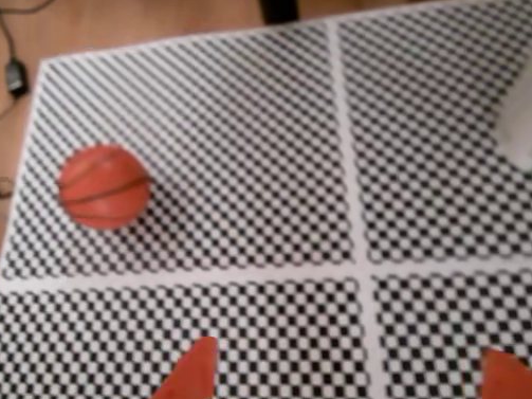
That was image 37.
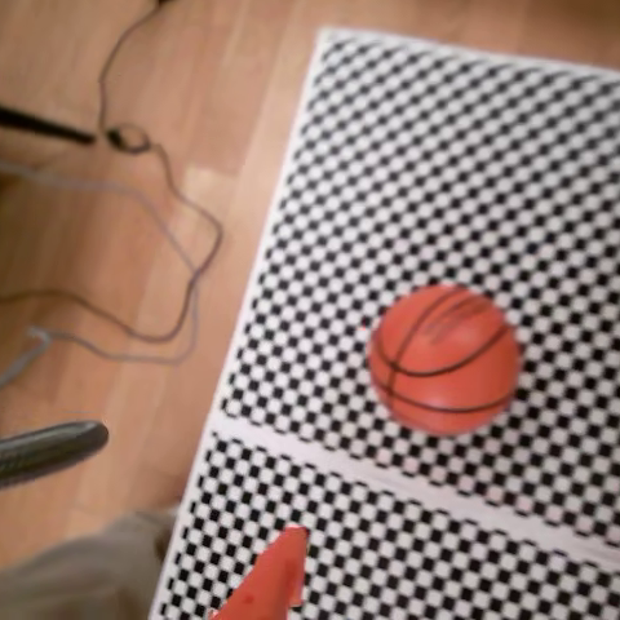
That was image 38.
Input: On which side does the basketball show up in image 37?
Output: left
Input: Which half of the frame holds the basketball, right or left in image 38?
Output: right
